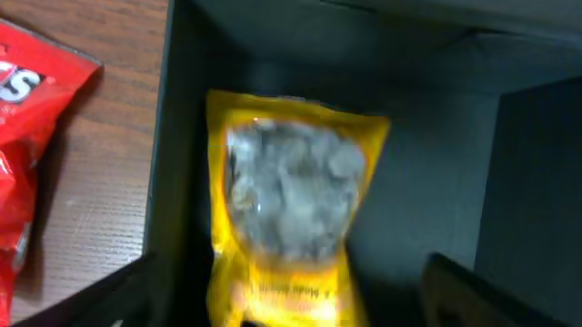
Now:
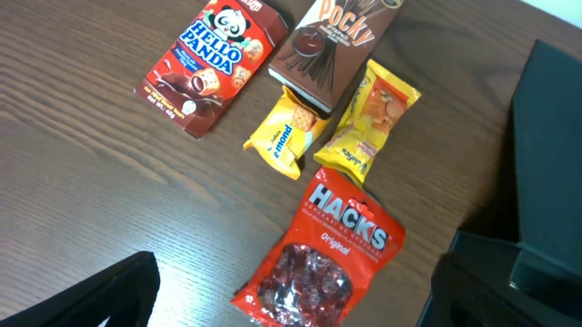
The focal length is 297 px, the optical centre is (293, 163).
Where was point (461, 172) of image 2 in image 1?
out of view
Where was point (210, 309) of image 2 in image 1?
out of view
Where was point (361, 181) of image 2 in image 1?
out of view
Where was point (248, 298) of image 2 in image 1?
out of view
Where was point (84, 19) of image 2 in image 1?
out of view
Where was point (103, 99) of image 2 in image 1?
out of view
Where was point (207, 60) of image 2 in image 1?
out of view
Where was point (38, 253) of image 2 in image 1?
out of view
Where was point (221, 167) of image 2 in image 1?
out of view
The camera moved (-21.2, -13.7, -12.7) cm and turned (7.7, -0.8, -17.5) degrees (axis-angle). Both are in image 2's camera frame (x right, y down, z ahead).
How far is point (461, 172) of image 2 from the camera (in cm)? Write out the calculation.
In image 1: out of view, so can't triangulate
Depth ≈ 32.3 cm
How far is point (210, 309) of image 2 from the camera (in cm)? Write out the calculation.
In image 1: out of view, so can't triangulate
Depth ≈ 29.6 cm
